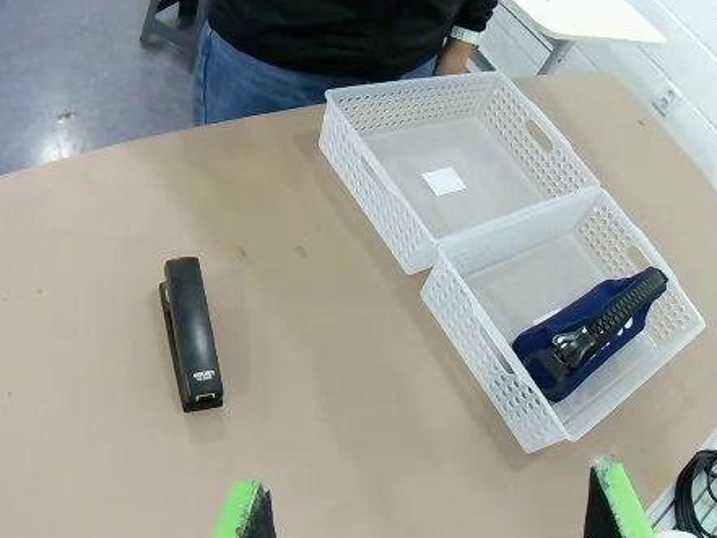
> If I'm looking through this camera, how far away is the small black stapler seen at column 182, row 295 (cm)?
About 42.8 cm from the camera.
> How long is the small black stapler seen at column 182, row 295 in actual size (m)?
0.118 m, roughly.
